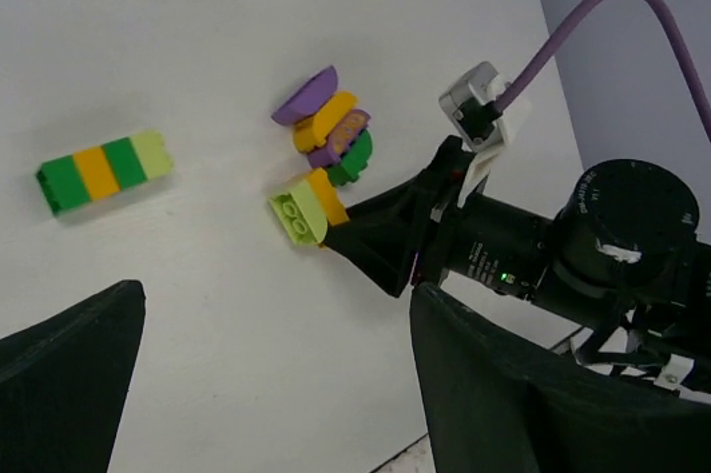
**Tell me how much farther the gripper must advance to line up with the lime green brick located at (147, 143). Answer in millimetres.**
185 millimetres

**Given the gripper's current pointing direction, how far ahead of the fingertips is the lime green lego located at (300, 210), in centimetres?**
19.3 centimetres

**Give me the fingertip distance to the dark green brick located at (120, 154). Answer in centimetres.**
22.7 centimetres

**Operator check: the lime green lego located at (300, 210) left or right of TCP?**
right

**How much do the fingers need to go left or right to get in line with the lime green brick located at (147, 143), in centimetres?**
left: 9.3 centimetres

